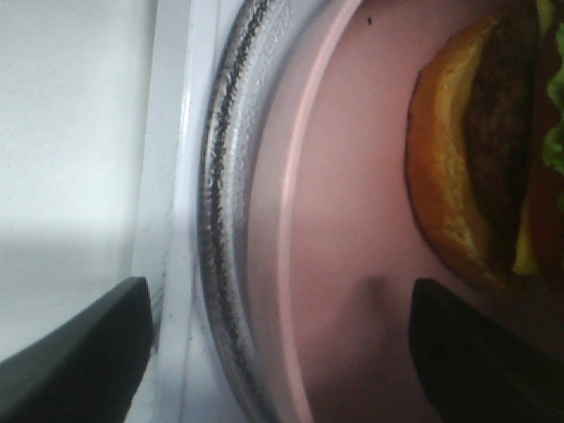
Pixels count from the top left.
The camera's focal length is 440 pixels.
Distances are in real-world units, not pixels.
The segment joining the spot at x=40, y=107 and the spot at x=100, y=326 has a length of 0.08 m.
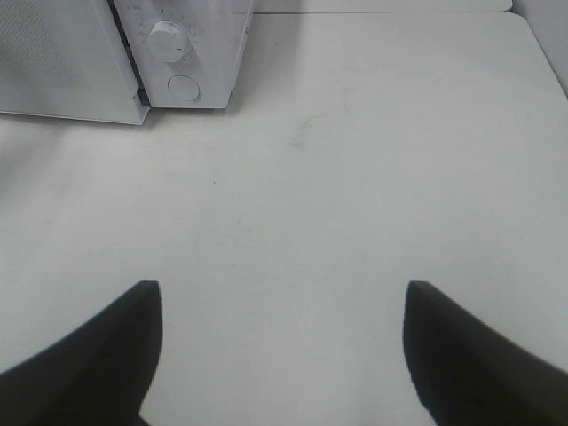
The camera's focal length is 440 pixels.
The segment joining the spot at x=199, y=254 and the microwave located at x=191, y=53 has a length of 0.21 m.
